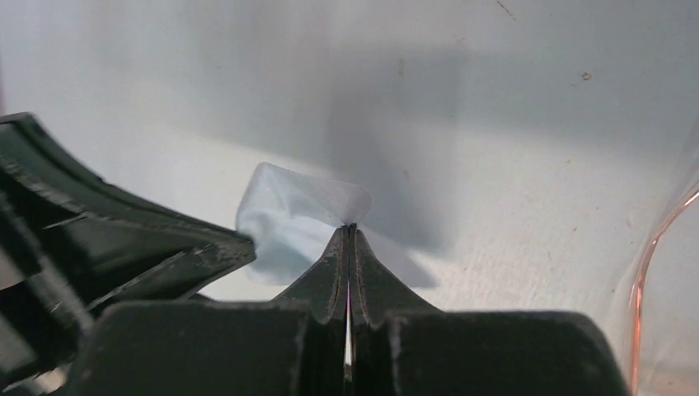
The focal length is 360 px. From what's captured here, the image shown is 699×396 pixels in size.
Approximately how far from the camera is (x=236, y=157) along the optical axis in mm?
299

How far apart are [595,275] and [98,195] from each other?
0.267 meters

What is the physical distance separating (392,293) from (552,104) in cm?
17.5

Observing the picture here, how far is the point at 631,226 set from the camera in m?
0.199

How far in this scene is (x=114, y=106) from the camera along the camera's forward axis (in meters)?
0.347

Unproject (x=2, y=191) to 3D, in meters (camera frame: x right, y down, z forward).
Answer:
(-0.125, -0.002, 0.126)

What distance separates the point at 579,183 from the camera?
0.671ft

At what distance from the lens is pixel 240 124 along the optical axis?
291mm

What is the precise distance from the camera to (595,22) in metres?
0.186

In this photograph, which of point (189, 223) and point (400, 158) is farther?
point (400, 158)

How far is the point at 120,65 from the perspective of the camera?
0.332 m

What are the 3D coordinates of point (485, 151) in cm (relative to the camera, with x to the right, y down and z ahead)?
(8.3, -2.9, 22.1)

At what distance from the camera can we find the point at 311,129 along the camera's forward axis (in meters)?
0.266

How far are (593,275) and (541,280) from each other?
0.028 metres

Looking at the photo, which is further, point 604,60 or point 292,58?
point 292,58

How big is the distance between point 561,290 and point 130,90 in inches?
15.46

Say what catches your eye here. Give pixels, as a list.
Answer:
- cloth (288,214)

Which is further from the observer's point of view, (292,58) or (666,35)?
(292,58)
